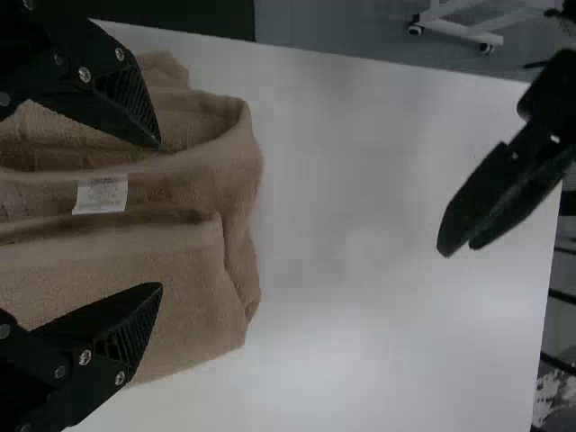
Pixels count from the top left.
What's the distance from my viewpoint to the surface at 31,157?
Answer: It's 210 mm away.
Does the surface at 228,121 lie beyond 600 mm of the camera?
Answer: no
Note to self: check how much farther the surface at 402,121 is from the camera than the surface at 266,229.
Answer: Approximately 55 mm.
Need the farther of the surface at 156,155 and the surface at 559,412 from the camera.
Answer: The farther one is the surface at 559,412.
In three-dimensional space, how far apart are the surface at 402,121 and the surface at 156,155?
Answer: It comes to 256 mm.
